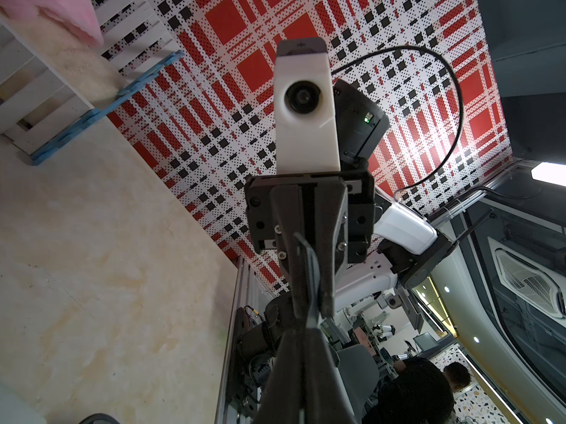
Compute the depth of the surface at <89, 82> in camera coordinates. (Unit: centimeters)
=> I'd estimate 37.0 centimeters.
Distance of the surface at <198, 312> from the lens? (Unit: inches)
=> 17.4 inches from the camera.
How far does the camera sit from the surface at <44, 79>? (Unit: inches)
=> Depth: 11.6 inches.
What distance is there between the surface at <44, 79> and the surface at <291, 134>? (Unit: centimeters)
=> Estimated: 32.9 centimeters.
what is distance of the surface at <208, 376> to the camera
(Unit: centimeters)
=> It's about 37.8 centimeters away.
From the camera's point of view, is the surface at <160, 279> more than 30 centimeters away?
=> Yep.
